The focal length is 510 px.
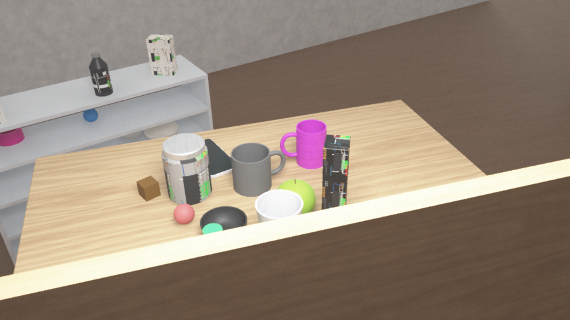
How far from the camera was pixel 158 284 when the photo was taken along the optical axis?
330 millimetres

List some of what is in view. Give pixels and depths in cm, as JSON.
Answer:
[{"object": "ball", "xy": [184, 214], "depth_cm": 95.6}, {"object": "mug", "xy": [253, 173], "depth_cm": 102.0}, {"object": "box", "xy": [335, 171], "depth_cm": 85.3}]

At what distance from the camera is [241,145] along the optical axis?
106.8 centimetres

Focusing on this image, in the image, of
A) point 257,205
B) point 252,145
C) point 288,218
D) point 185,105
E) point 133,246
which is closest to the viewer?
point 288,218

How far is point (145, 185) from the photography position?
103.6 cm

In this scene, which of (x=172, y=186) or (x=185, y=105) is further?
(x=185, y=105)

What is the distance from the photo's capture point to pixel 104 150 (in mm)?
1216

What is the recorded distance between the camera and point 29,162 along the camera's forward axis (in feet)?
6.001

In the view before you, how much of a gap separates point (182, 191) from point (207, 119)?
1.217 m

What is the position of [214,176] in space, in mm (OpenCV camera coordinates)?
(-153, 36, 1106)

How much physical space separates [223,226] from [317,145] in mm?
278

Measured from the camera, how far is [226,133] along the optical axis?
127.5cm

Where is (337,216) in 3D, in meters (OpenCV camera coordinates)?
(0.037, 0.040, 0.359)

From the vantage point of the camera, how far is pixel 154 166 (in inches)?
45.46

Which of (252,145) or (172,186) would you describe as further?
(252,145)

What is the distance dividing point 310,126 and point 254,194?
0.700ft

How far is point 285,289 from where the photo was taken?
0.368 metres

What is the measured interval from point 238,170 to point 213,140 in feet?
0.806
